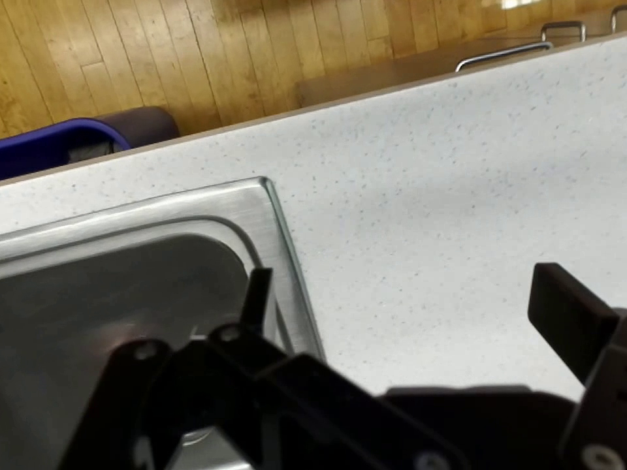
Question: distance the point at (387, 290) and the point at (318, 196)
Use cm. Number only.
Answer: 12.1

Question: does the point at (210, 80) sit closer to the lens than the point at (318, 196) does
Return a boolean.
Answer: False

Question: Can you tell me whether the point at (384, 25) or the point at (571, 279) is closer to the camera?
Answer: point at (571, 279)

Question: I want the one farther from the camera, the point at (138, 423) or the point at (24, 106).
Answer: point at (24, 106)

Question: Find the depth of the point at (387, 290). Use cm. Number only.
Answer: 47.2

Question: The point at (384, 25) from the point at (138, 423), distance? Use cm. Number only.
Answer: 127.5

